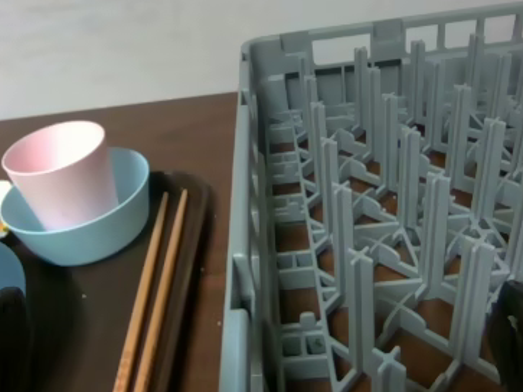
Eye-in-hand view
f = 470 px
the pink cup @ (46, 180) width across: 65 mm
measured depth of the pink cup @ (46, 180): 324 mm
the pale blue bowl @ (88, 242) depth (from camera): 345 mm
